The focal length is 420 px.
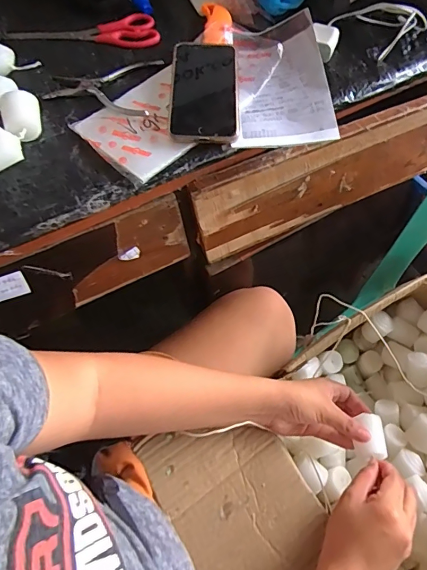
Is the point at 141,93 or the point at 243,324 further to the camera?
the point at 243,324

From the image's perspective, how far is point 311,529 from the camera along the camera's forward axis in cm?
45.7

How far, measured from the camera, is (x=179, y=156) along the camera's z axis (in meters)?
0.45

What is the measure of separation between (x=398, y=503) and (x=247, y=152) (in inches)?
15.61

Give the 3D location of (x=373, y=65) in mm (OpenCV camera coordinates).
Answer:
(216, -298, 505)

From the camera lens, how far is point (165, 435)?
0.51 m

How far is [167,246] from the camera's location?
525mm

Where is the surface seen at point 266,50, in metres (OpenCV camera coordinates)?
(0.070, -0.308, 0.504)

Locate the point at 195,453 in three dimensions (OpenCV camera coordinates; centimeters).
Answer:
(-1.5, 18.4, 50.5)

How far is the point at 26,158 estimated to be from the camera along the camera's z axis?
1.481 feet

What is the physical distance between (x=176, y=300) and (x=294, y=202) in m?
0.29

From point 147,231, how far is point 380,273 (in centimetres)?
40.9

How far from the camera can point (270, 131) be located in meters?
0.46

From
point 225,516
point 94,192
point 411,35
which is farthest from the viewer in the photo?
point 411,35

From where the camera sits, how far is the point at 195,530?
1.550 feet

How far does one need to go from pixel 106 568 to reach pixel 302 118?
1.441ft

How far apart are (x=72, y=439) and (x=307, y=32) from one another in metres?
0.53

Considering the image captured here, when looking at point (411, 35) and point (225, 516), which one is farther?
point (411, 35)

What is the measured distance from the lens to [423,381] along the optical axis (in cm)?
60.2

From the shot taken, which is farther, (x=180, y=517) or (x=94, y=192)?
(x=180, y=517)

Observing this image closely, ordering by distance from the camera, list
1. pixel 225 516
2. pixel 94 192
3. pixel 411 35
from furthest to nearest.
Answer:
pixel 411 35 > pixel 225 516 > pixel 94 192

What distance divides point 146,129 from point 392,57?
1.146 ft

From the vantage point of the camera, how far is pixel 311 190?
53.5 cm
